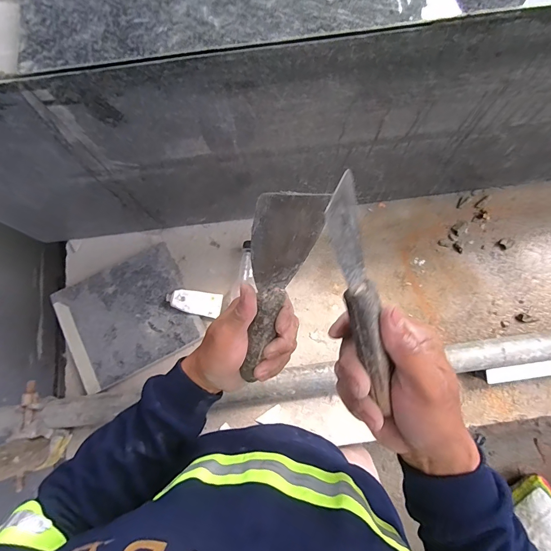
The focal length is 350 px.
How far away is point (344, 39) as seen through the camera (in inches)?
13.15

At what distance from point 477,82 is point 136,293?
62.3cm

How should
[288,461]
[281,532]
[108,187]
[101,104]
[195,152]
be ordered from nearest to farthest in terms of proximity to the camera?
[281,532]
[288,461]
[101,104]
[195,152]
[108,187]

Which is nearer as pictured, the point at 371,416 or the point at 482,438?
the point at 371,416

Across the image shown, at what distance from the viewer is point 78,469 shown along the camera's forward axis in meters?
0.338

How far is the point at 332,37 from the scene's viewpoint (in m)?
0.332

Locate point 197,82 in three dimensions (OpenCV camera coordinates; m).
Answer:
(-0.080, -0.197, 0.359)

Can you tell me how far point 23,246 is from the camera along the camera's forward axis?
96.5cm

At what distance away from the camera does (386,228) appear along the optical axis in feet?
2.331

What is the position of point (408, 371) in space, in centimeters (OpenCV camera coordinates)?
(8.7, 6.3, 23.1)

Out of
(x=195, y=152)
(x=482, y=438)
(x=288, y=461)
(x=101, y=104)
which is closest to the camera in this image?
(x=288, y=461)

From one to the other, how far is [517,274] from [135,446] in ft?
2.366

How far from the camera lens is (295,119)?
17.21 inches

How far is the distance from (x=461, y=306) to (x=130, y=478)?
0.612m

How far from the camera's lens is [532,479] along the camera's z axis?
1.208 m

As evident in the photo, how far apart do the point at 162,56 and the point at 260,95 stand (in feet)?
0.357

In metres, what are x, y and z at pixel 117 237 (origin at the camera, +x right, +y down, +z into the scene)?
(-0.316, -0.075, 0.706)

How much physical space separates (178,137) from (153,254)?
0.305 m

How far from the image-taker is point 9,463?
19.72 inches

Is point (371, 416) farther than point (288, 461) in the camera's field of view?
No

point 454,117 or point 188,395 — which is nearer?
point 188,395

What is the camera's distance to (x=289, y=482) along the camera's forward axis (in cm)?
29.2

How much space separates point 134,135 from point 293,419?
0.518 metres
